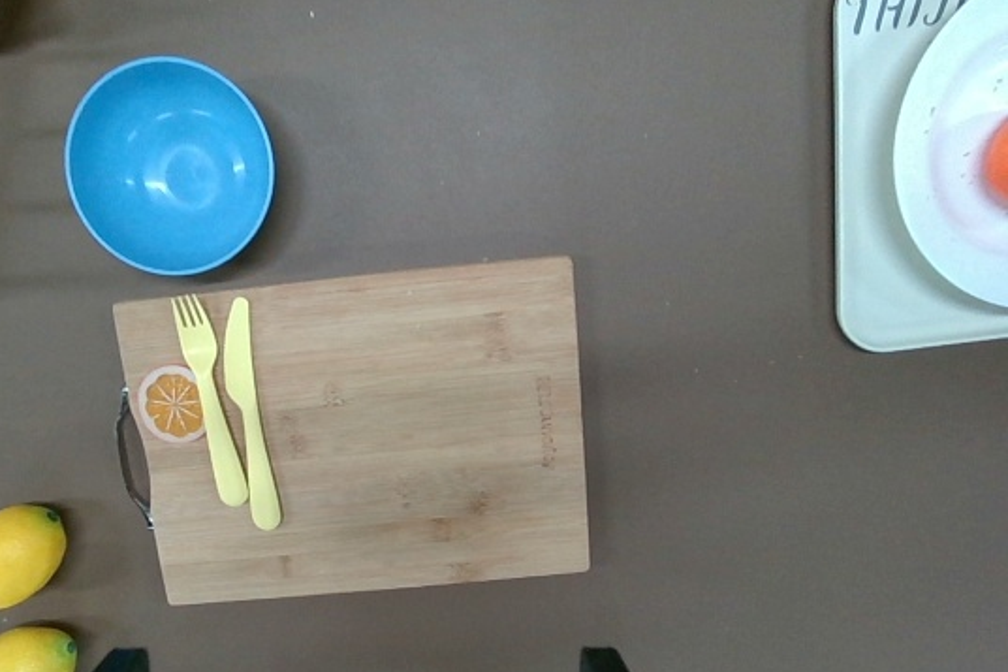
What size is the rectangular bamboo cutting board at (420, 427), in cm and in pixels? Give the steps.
True span ~ 32.6 cm
Endpoints: (143, 453), (581, 413)
Apparent span = sqrt((581 - 143)**2 + (453 - 413)**2) = 440 px
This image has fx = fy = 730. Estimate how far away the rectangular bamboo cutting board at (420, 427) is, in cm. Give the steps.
Depth = focal length * true span / apparent span = 730 * 32.6 / 440 = 54.1 cm
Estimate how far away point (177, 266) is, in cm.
48.5
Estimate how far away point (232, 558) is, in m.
0.561
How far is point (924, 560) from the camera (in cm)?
55.8
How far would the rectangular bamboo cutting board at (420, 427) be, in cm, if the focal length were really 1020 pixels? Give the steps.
Depth = focal length * true span / apparent span = 1020 * 32.6 / 440 = 75.6 cm
